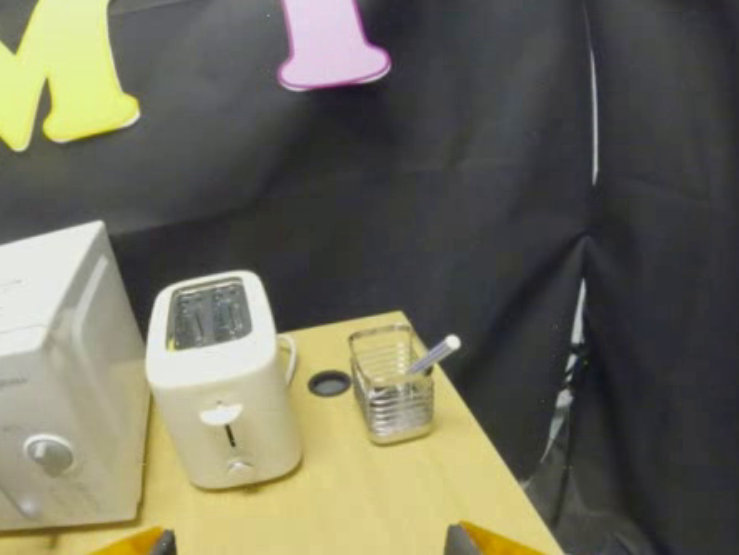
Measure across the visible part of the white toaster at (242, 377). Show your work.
Actual size ≈ 12.8 cm
Edge pixels: (154, 395), (293, 367)
Size in the image = √((293 - 154)² + (395 - 367)²) = 142 px
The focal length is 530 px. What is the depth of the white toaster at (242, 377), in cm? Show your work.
Distance from the camera = focal length × actual size / size in the image = 530 × 12.8 / 142 = 47.8 cm
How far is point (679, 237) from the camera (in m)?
0.611
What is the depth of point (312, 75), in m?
0.697
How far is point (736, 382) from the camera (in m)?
0.558
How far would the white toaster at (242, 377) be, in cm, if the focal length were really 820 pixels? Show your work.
Distance from the camera = focal length × actual size / size in the image = 820 × 12.8 / 142 = 73.9 cm
